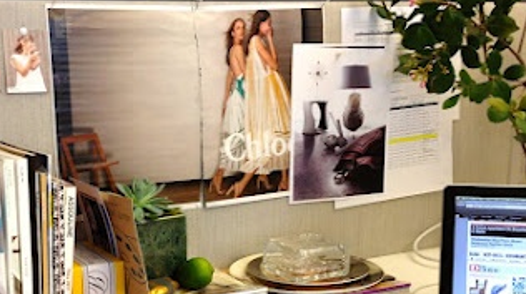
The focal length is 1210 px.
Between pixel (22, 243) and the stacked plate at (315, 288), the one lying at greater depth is the stacked plate at (315, 288).
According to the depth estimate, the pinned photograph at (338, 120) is 6.9 ft from the camera.
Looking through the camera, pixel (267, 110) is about 6.8 ft away.
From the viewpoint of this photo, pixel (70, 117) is 6.3 ft away.
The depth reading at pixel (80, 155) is 6.3 ft.
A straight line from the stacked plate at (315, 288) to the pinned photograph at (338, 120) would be 1.1 ft long.
